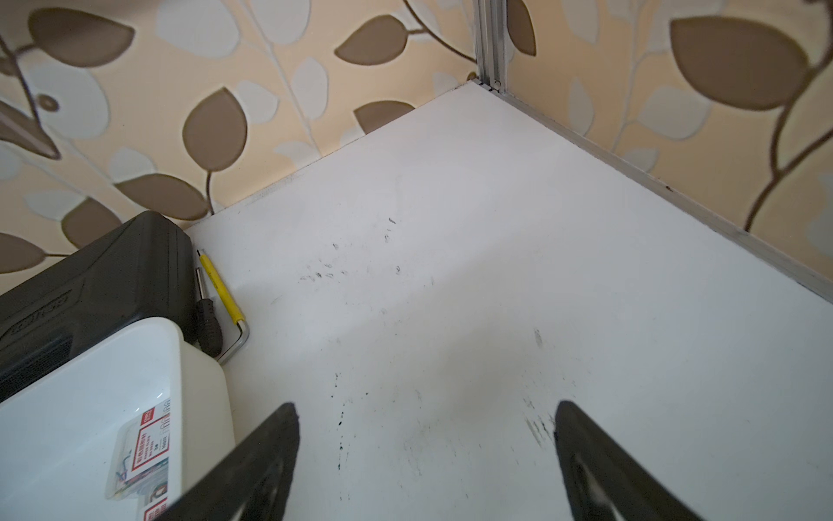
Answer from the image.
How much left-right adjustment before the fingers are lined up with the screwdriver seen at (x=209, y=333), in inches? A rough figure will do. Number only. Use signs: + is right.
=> -9
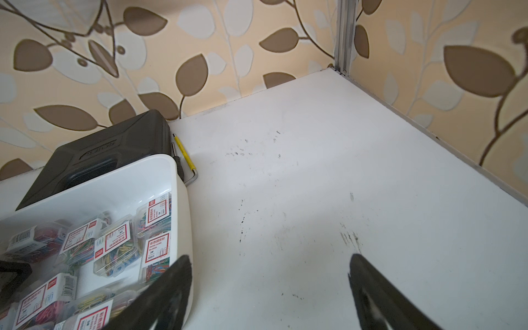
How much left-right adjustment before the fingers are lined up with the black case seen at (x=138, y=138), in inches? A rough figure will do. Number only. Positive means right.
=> -10
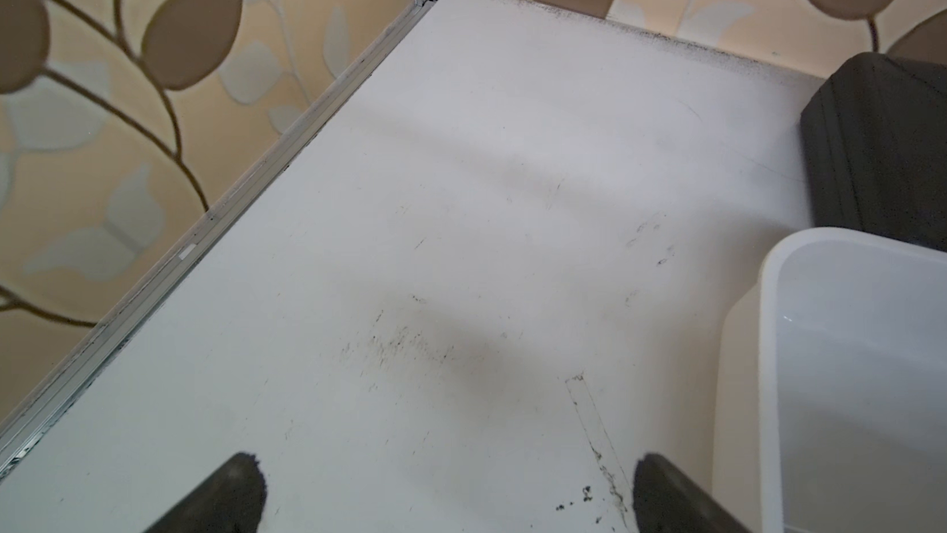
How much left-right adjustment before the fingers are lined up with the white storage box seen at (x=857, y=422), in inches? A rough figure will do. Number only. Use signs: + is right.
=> 9
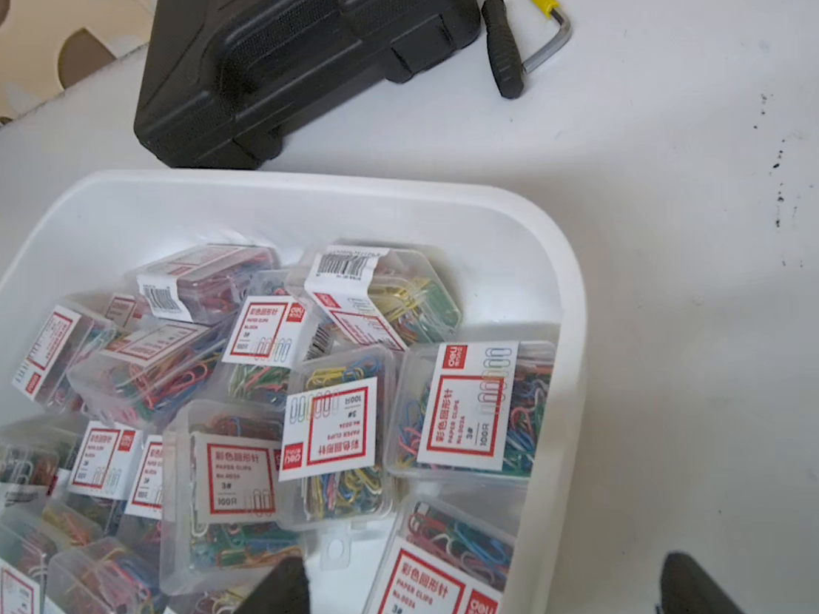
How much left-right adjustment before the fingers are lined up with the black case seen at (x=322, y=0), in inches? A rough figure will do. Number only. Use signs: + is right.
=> -4
